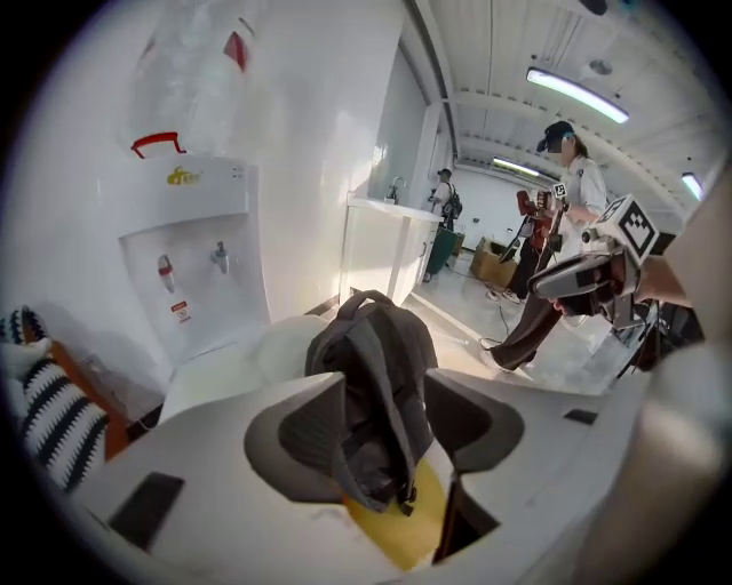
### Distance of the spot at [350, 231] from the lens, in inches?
42.6 inches.

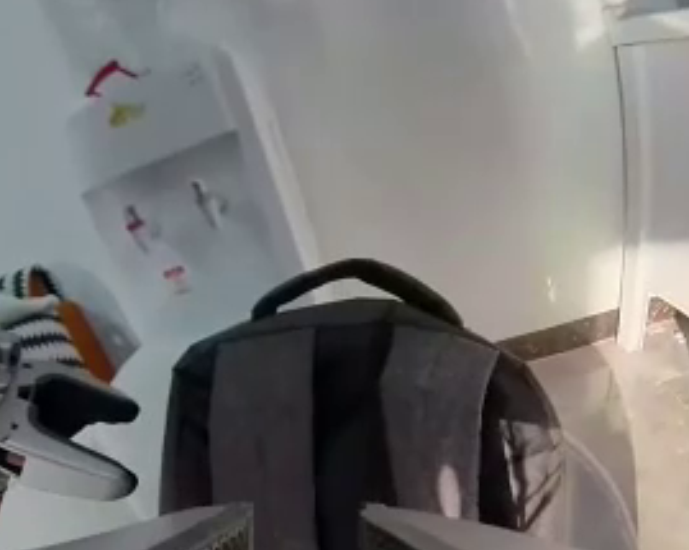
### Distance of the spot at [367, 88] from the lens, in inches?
28.7 inches.

